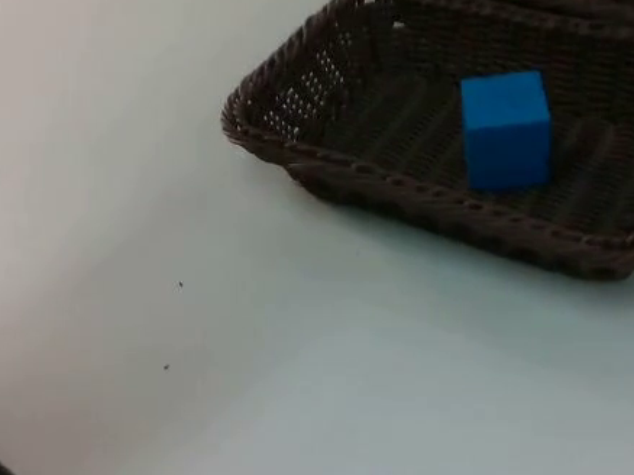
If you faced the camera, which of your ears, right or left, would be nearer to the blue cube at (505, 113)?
left
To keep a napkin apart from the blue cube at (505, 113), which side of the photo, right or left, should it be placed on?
left
